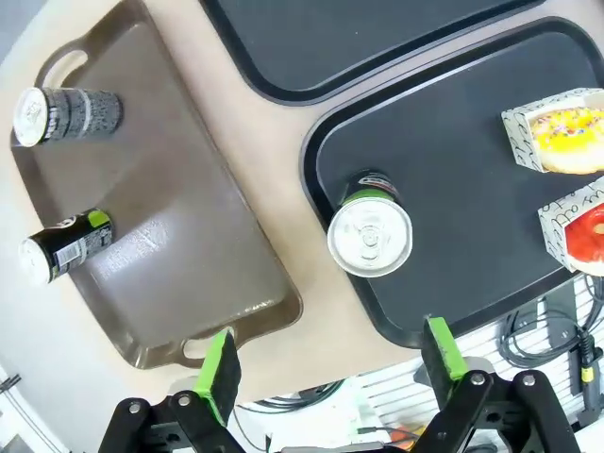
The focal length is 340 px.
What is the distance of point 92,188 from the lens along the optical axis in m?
0.351

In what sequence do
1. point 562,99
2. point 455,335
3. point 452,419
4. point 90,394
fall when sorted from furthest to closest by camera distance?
point 90,394
point 455,335
point 562,99
point 452,419

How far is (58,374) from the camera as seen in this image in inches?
20.63

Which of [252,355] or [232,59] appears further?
[252,355]

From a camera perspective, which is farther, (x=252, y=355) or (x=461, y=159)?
(x=252, y=355)

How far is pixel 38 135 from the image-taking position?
212mm

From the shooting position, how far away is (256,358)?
0.406 meters

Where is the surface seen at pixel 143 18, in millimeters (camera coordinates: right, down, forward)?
(-172, -236, 272)

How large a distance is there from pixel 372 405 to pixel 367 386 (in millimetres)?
51

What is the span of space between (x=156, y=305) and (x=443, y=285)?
13.39 inches

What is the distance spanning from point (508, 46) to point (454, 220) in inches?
7.10

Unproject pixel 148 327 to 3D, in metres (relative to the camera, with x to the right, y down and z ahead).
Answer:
(-0.215, 0.113, 0.413)

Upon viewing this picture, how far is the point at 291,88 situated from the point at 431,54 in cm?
13.2

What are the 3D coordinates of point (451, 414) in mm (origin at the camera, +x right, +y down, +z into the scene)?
(38, 46, 78)

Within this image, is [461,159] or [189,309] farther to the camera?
[189,309]

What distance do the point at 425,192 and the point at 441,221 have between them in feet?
0.108

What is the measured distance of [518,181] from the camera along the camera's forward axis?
287 millimetres

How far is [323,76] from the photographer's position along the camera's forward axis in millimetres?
280

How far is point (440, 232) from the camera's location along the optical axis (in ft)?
1.042

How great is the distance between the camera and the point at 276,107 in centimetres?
29.8

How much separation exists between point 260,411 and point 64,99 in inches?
21.84

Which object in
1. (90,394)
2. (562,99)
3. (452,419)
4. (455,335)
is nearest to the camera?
(452,419)

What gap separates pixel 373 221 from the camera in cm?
20.3
